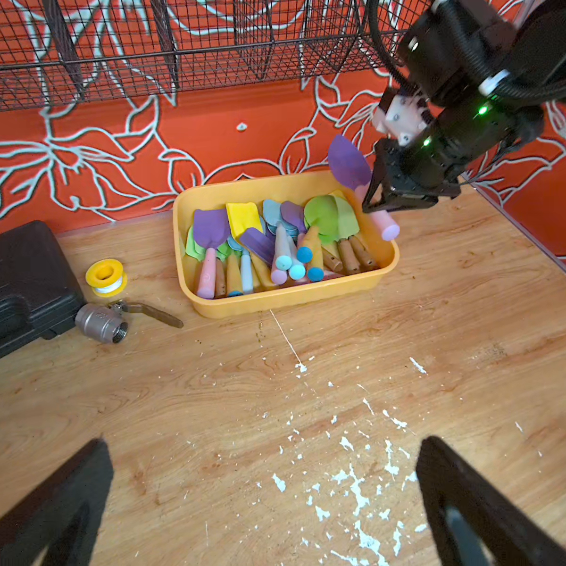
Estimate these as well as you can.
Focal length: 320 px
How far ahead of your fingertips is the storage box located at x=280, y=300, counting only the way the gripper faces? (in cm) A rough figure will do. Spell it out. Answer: Thirty-five centimetres
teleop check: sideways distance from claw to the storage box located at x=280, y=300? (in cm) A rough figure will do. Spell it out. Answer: Three centimetres right
